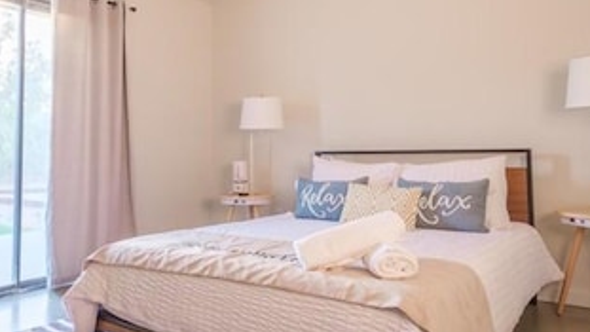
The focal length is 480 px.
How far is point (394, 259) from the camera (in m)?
1.781
